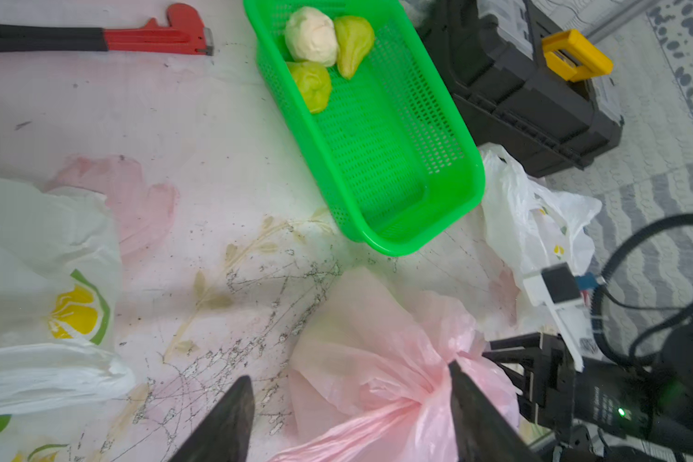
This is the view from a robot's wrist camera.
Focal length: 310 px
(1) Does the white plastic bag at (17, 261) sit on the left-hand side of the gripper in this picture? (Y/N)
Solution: Y.
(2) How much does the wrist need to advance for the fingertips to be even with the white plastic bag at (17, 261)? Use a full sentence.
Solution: The approach depth from the fingertips to the white plastic bag at (17, 261) is about 0.099 m.
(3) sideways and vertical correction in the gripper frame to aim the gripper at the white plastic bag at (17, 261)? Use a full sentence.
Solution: The alignment correction needed for the white plastic bag at (17, 261) in the end effector's frame is 0.208 m left and 0.023 m down.
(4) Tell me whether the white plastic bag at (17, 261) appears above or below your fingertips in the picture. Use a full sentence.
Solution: In the picture, the white plastic bag at (17, 261) is above the fingertips.
